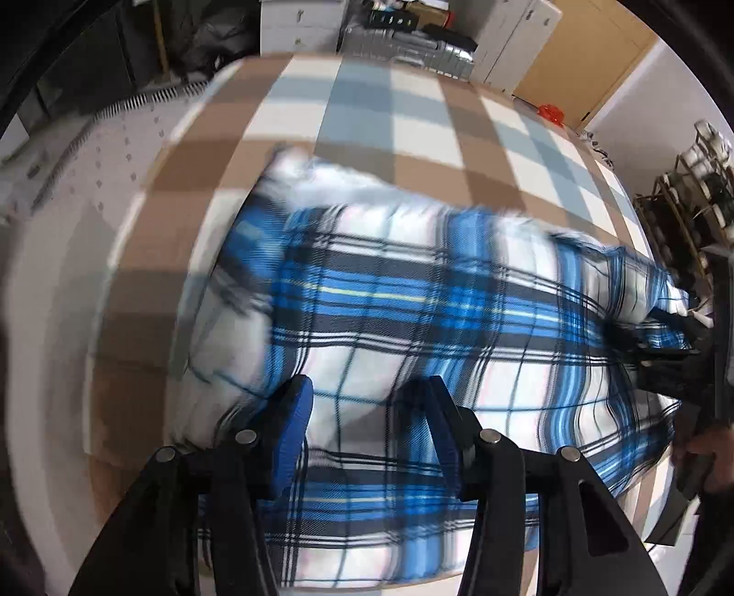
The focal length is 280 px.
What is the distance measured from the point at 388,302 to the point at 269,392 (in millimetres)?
66

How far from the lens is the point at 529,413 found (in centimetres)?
13.0

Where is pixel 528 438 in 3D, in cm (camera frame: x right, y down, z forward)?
(9.1, 6.9, 12.8)

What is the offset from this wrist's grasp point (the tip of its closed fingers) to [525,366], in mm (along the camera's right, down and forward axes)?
(87, -7, 3)

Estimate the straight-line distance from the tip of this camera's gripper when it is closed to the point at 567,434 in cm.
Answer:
13.1

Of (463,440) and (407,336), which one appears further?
(407,336)

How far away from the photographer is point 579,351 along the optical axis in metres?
0.14

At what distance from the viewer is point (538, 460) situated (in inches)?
2.56

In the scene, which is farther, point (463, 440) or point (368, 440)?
point (368, 440)

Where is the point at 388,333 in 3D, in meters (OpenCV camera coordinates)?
(0.011, 0.008, 0.127)

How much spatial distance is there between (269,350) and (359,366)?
0.129 feet

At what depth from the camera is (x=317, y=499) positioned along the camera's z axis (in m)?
0.10

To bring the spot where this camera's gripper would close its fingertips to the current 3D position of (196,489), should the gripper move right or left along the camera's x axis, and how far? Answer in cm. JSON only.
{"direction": "left", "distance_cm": 4.8}

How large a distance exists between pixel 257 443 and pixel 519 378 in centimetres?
12.9

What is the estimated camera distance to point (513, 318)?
0.14 m

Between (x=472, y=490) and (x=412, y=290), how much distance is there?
9.1cm

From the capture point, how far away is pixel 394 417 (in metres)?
0.12

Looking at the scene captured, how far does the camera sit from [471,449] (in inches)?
2.89

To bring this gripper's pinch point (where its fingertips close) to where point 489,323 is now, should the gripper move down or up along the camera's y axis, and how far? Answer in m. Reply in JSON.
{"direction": "up", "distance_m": 0.030}

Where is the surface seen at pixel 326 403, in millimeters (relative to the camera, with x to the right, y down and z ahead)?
(-16, 38, 117)

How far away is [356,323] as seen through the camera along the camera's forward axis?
0.410 feet

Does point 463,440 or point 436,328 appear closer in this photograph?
point 463,440

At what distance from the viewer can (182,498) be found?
0.166 ft

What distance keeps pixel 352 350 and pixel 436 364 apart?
40 millimetres
